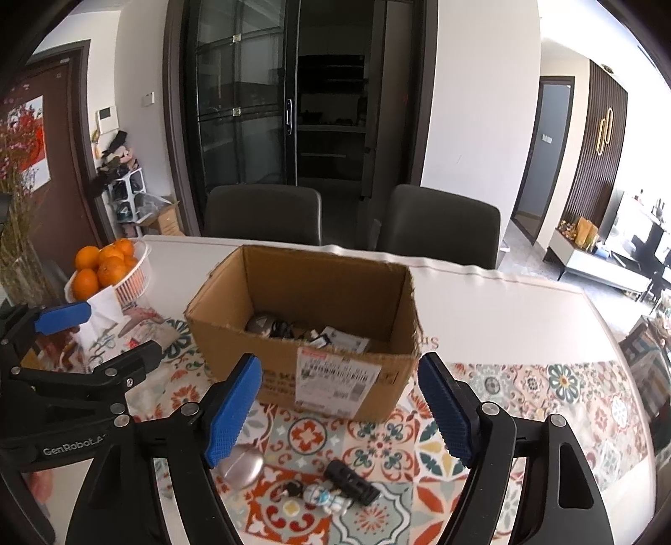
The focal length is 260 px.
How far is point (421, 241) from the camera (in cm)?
75.7
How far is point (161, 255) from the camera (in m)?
0.594
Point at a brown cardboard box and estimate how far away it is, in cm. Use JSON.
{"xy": [313, 290], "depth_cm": 36.5}
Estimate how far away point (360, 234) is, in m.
1.807
